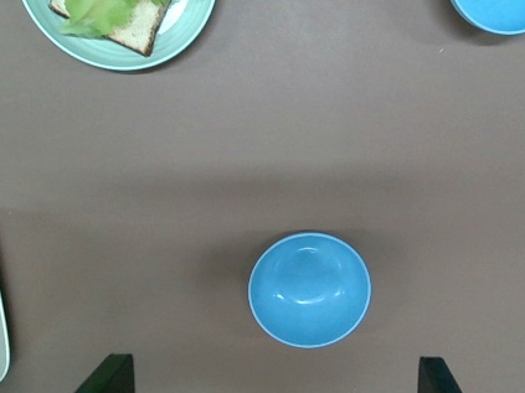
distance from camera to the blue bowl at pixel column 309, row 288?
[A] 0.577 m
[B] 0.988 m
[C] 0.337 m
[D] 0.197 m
A
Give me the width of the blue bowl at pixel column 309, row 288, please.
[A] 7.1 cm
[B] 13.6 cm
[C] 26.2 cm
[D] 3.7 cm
B
